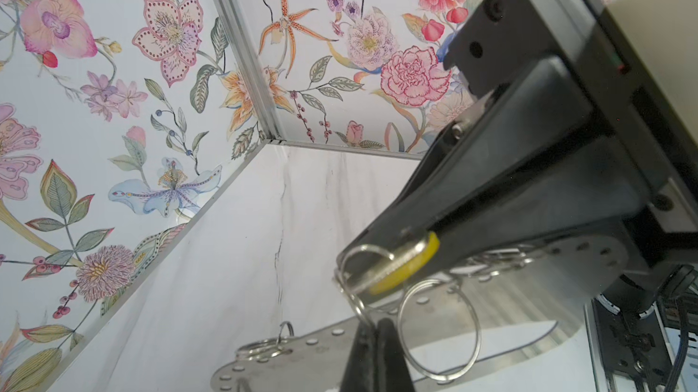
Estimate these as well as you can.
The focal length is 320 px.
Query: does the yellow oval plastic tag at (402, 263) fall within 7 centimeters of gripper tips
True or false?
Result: true
